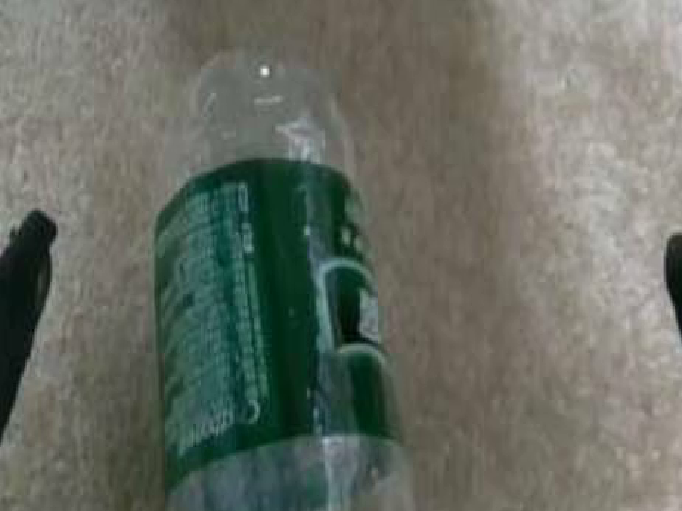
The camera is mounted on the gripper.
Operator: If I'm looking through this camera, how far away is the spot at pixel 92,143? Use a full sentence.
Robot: The camera's distance to the spot at pixel 92,143 comes out to 22 centimetres.
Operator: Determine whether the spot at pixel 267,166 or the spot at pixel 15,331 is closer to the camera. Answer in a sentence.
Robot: Looking at the spot at pixel 267,166 and the spot at pixel 15,331, what sits nearer the lens is the spot at pixel 15,331.
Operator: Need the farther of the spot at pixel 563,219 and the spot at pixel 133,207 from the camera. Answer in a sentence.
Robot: Comparing how far the spot at pixel 563,219 and the spot at pixel 133,207 are from the camera, the farther is the spot at pixel 563,219.
